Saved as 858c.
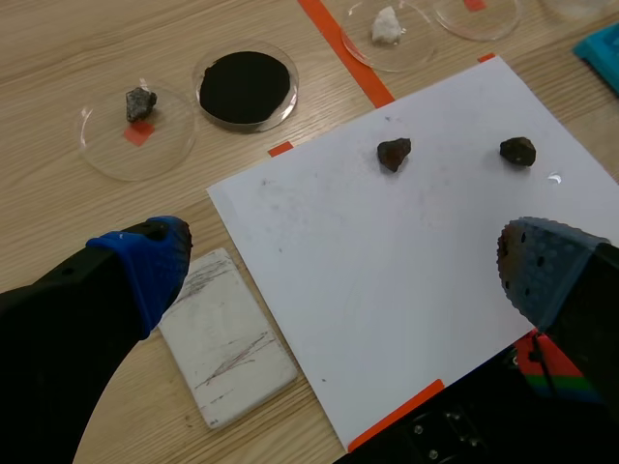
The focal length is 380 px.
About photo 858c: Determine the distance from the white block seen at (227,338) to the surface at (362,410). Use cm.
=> around 9.9 cm
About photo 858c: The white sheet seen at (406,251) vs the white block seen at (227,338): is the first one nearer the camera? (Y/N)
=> N
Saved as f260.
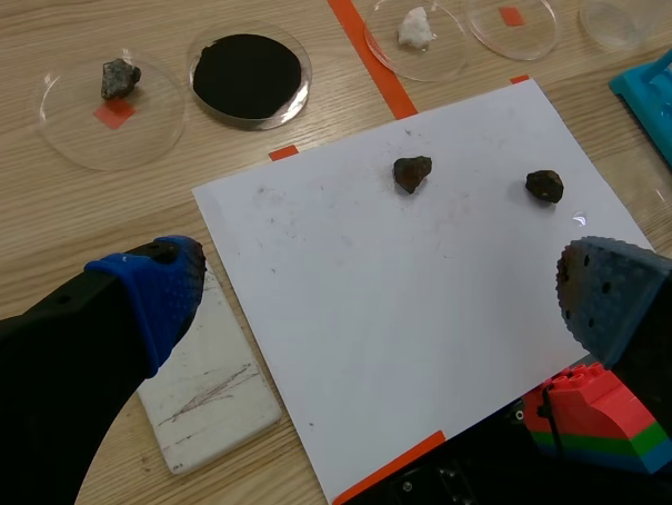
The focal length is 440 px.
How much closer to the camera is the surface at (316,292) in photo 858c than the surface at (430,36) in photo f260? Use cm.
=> 8.8 cm
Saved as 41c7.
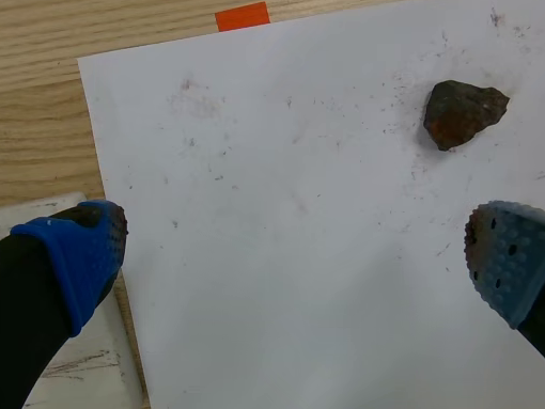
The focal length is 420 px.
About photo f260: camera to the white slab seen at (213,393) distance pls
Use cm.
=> around 23.6 cm
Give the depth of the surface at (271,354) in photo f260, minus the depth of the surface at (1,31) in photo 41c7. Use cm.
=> 9.1 cm
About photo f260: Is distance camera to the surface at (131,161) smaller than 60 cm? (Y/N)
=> Y
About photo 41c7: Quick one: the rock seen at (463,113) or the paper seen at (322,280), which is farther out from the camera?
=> the paper
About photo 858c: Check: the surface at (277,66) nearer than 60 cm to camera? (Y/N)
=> Y
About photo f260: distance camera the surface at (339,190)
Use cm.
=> around 30.6 cm
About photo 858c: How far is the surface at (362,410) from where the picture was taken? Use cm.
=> around 24.6 cm
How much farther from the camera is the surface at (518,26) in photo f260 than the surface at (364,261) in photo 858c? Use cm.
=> 11.4 cm
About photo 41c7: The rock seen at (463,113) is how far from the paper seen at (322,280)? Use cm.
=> around 8.6 cm
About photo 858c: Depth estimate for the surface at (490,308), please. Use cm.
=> around 27.5 cm
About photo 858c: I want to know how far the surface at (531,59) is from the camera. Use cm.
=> around 36.1 cm
